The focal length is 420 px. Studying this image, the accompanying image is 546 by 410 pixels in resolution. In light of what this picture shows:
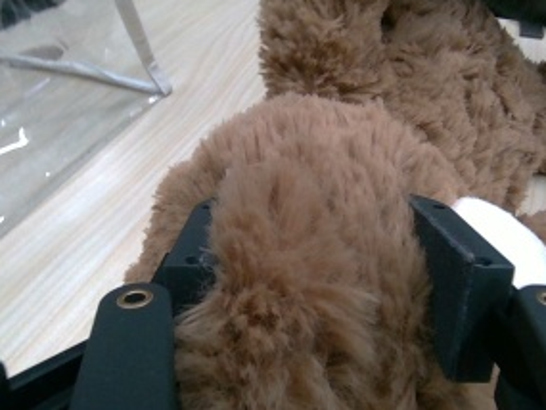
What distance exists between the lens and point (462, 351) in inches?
2.95

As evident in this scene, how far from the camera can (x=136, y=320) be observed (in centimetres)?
6.4

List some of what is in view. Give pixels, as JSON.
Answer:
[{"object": "white muzzle", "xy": [512, 248]}]

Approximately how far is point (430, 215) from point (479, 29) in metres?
0.160

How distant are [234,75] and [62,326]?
0.796 feet

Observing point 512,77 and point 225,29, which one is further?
point 225,29

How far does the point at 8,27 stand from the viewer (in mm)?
328

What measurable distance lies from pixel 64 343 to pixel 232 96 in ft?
0.713

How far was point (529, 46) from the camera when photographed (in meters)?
0.373

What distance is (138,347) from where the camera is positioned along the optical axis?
5.9 centimetres

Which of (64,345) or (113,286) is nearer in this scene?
(64,345)

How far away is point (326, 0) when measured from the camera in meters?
0.166

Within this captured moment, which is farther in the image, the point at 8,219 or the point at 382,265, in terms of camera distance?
the point at 8,219

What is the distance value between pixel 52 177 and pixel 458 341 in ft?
0.896

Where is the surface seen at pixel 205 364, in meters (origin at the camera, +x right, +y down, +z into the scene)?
(-0.011, 0.027, 0.071)

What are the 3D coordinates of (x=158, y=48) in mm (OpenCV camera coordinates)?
(-110, -150, 400)

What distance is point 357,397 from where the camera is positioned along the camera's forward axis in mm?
76

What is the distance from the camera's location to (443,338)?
0.079m
